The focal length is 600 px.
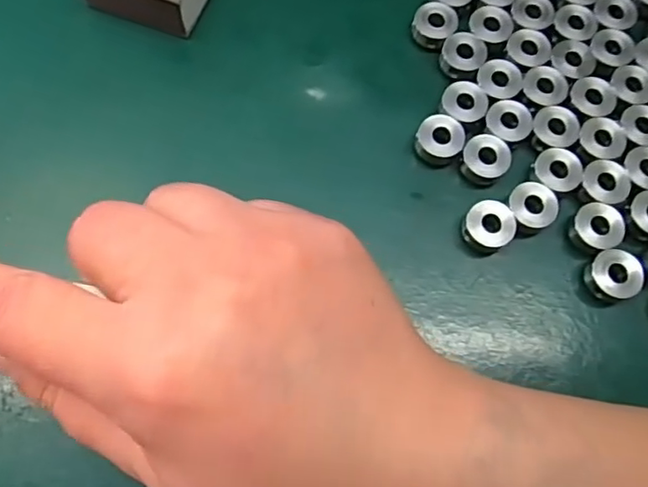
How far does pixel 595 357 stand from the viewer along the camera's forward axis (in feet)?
0.769

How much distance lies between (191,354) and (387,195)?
0.141 metres

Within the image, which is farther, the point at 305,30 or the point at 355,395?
the point at 305,30

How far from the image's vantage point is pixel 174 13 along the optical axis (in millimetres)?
253

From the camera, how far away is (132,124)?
0.845 feet

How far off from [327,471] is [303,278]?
0.044 meters

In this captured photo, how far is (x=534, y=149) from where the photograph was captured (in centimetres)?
25.4

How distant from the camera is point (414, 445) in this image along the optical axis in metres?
0.149

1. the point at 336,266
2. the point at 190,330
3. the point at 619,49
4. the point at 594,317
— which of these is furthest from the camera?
the point at 619,49

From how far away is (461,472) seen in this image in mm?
150

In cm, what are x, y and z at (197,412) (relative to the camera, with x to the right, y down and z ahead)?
(-2.7, 3.6, 12.9)

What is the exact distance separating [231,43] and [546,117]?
0.143 metres

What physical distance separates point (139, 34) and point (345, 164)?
0.378ft

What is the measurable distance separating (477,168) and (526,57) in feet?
0.199

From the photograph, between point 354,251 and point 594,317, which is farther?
point 594,317

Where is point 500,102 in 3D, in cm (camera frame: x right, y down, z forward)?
(7.6, -6.0, 25.3)

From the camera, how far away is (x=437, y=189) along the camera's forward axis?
251 mm

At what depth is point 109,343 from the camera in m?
0.129

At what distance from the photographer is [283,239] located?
14.6 cm

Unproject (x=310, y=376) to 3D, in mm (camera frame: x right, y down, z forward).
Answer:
(-3, 30, 138)

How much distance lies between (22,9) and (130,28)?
0.052 m

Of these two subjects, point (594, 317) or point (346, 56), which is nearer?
point (594, 317)

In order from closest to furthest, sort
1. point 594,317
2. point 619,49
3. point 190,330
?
point 190,330 < point 594,317 < point 619,49
